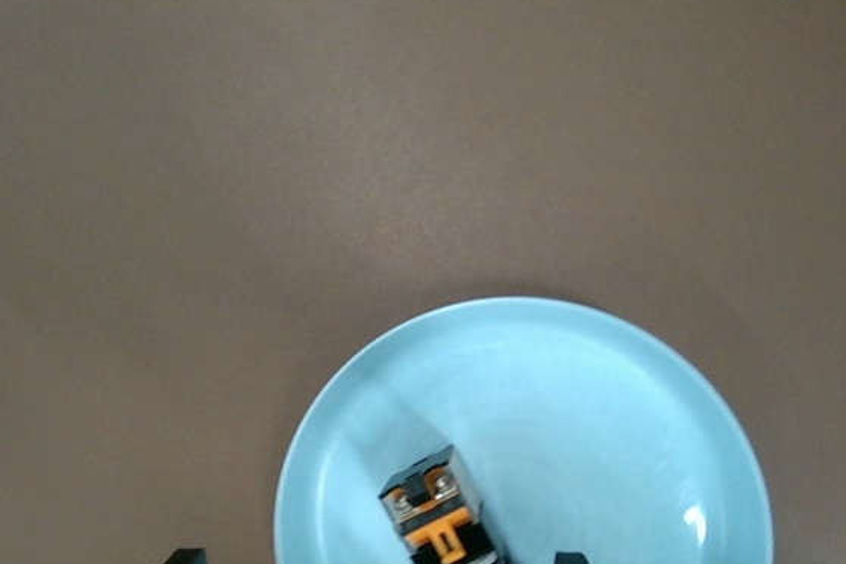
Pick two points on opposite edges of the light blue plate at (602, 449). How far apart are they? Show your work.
Actual size ≈ 18.4 cm
Opposite edges: (276, 557), (752, 455)
Size in the image = √((752 − 276)² + (557 − 455)²) = 487 px
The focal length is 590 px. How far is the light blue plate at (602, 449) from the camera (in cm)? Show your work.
Distance from the camera = focal length × actual size ÷ size in the image = 590 × 18.4 ÷ 487 = 22.3 cm
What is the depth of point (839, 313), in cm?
22.1
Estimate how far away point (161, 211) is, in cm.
25.3
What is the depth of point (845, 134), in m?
0.218
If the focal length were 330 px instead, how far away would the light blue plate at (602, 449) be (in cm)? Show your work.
Distance from the camera = focal length × actual size ÷ size in the image = 330 × 18.4 ÷ 487 = 12.5 cm
